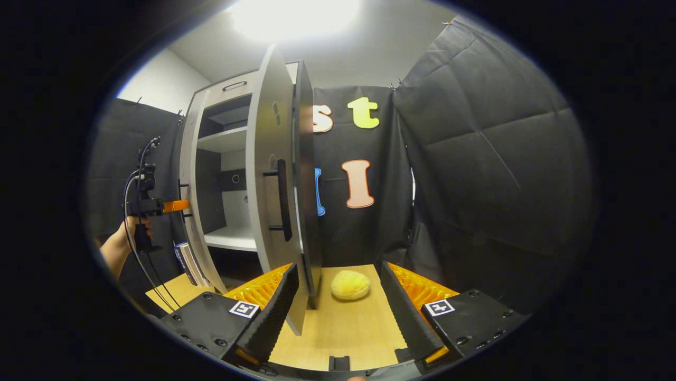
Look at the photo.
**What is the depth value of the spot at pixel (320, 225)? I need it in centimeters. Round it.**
107 cm, roughly.

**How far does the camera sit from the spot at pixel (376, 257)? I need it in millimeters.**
About 1091 mm from the camera.

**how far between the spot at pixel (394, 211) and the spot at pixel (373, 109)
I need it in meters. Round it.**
It comes to 0.80 m.

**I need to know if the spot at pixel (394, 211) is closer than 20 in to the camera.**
No

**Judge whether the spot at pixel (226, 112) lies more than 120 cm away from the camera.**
No

